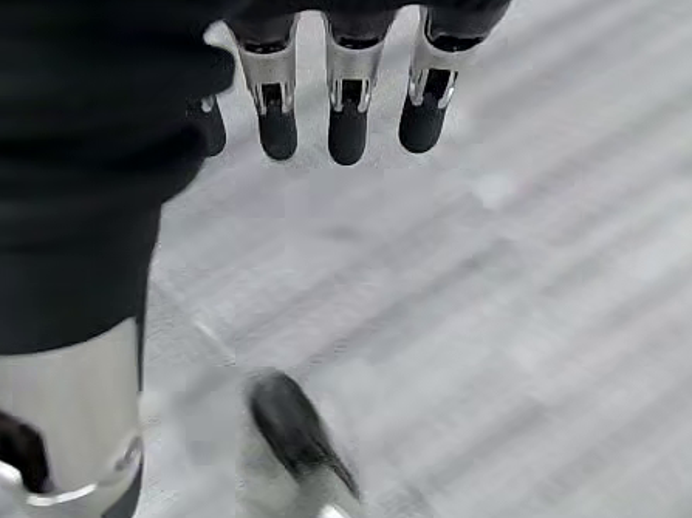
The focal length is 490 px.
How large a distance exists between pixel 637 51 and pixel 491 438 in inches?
21.86

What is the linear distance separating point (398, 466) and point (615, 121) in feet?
1.757

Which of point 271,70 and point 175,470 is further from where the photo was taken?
point 175,470

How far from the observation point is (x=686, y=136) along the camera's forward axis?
0.702 metres

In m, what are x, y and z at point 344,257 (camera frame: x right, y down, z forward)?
(-0.003, -0.002, 0.619)

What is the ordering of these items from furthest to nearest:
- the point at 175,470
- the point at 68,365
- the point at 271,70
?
the point at 175,470, the point at 271,70, the point at 68,365

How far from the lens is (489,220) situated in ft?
2.138

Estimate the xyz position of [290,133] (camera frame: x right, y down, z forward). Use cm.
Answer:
(-2.1, -4.6, 17.7)

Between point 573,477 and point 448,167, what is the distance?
41.6cm

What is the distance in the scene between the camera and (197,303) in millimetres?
583

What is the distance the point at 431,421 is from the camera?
60.9 centimetres

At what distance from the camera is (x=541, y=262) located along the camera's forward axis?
65.2 centimetres

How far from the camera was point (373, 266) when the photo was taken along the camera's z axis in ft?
2.045

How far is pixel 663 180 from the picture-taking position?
0.689 metres

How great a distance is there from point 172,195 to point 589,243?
0.688m

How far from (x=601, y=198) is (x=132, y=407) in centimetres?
71.5

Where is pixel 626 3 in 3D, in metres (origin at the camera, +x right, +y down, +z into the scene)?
(0.383, -0.351, 0.709)

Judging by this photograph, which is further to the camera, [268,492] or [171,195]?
[268,492]

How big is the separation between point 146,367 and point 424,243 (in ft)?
1.234

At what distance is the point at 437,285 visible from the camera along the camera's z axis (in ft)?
2.072

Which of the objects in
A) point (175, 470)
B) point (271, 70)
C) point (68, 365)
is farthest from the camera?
point (175, 470)

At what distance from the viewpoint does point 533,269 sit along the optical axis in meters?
0.650

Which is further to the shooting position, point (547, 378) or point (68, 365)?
point (547, 378)
